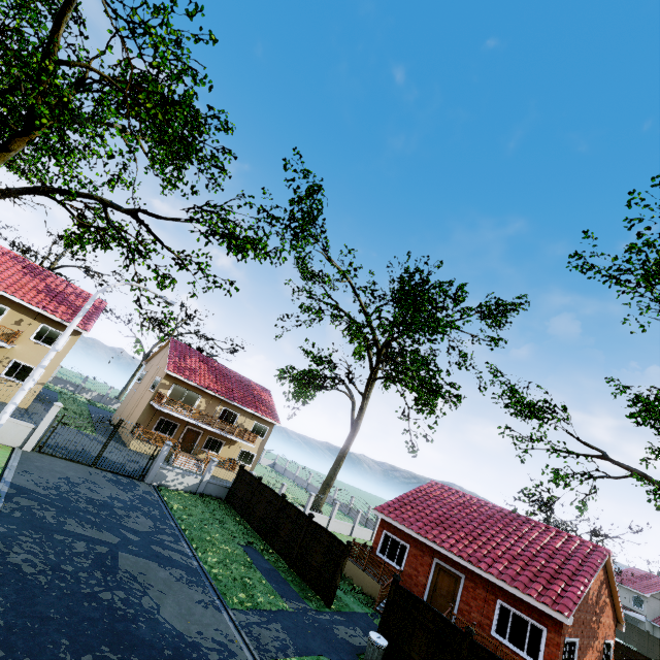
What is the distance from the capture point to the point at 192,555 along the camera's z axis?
13.7 metres

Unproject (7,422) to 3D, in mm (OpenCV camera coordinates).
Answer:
(-15930, 4562, 16312)

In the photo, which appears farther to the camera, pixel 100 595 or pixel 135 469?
pixel 135 469

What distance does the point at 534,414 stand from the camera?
24.4 meters

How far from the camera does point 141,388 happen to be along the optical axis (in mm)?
33594

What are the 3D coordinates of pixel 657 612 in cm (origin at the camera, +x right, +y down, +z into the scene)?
(4735, 4078, 4772)

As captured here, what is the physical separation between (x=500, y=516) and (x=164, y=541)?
18682 millimetres

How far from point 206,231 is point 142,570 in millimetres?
12021

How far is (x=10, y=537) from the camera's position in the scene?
970 centimetres

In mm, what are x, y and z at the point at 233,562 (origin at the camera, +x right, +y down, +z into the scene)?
(-4189, 10102, 14336)

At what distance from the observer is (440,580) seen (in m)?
17.3

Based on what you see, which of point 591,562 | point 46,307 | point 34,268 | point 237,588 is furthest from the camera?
point 34,268

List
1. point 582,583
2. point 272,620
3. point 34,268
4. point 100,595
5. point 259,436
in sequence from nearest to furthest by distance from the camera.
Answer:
point 100,595
point 272,620
point 582,583
point 34,268
point 259,436

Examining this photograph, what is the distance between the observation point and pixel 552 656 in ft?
43.4

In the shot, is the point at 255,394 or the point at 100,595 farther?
the point at 255,394

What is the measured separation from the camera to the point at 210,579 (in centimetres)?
1237

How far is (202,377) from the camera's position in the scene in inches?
1286

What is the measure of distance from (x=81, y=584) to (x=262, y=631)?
5.59 metres

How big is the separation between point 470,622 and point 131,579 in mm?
15077

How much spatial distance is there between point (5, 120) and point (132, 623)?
849 inches

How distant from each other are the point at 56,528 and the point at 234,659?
7381mm

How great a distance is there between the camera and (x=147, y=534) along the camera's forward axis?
13641 mm

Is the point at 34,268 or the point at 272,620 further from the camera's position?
the point at 34,268
